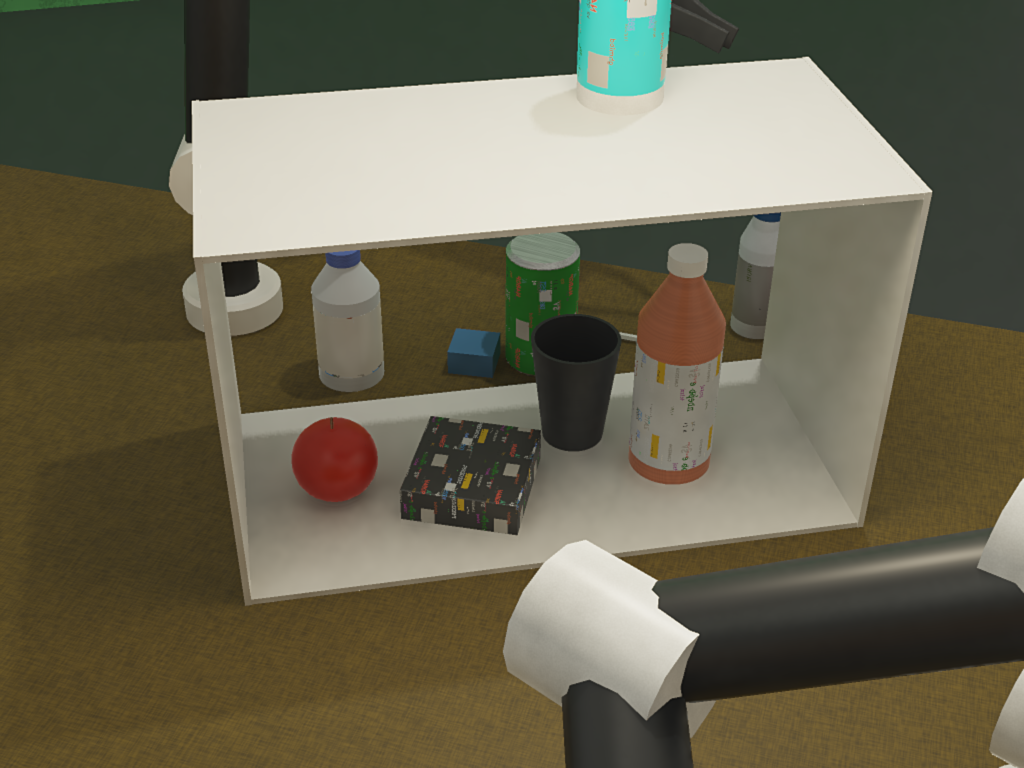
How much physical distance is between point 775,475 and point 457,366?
1.015 feet

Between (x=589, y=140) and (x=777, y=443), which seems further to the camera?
(x=777, y=443)

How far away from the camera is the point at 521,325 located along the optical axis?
1247 millimetres

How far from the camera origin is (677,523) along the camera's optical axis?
3.636ft

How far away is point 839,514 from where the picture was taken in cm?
111.8

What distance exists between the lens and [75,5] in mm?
3771

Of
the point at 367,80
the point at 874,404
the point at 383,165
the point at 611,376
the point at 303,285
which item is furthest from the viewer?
the point at 367,80

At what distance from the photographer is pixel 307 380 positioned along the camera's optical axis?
127.2 cm

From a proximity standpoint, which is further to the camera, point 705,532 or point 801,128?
point 705,532

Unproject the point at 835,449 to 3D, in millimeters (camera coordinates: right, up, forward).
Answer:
(266, -54, 1141)

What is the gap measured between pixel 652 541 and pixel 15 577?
19.36 inches

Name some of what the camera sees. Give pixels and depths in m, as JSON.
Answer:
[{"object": "bottle", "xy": [348, 323], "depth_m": 1.215}, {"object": "can", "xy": [537, 290], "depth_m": 1.219}]

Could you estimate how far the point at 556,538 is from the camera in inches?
43.02

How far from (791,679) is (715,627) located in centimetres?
4.1

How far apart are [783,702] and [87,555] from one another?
0.540m

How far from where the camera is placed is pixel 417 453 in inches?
44.42

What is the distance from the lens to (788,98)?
1059 mm

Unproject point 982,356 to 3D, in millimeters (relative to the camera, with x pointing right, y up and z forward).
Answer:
(445, 26, 1311)
